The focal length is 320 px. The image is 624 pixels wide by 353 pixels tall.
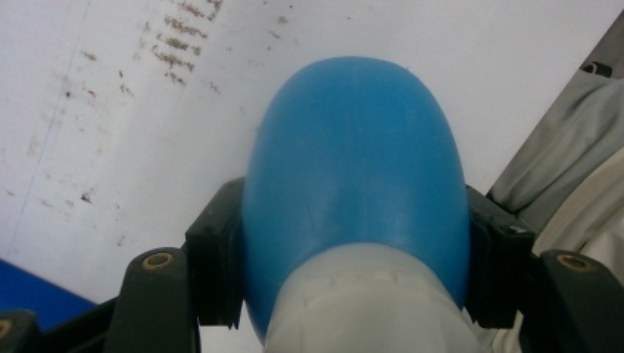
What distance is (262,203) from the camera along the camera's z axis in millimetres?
81

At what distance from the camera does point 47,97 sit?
8.76 inches

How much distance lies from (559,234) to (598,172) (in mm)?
73

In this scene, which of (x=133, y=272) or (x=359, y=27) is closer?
(x=133, y=272)

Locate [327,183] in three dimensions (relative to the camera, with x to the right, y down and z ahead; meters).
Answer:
(0.004, 0.001, 0.075)

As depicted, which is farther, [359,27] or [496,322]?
[359,27]

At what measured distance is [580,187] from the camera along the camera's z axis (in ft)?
1.101

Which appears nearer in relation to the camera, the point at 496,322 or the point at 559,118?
the point at 496,322

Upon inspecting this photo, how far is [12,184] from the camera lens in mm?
240

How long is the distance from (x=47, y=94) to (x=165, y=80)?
8.6 centimetres

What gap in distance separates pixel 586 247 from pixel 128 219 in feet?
1.381

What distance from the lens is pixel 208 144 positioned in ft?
0.748

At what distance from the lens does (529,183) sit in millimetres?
371

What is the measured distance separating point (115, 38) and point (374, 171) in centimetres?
21.9

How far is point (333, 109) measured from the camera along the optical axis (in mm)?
82

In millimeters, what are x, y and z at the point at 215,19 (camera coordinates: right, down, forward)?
(-63, -102, 207)

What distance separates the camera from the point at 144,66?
0.215m

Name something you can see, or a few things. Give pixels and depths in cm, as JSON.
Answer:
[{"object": "blue bottle", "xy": [356, 177], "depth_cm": 7.5}]
